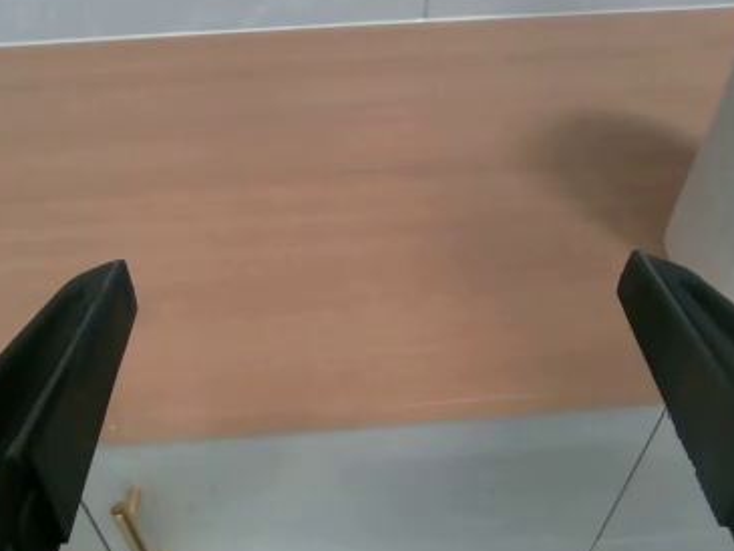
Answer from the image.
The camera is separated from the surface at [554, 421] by 40.4 cm.
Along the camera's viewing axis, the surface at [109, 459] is 36.9 cm out.
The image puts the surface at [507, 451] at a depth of 43.5 cm.
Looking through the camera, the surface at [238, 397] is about 38.6 cm away.
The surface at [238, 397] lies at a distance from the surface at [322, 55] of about 49.9 cm.
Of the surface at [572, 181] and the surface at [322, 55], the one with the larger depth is the surface at [322, 55].
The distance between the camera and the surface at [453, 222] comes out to 52.0 cm.
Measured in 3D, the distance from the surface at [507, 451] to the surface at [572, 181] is 24.8 cm.
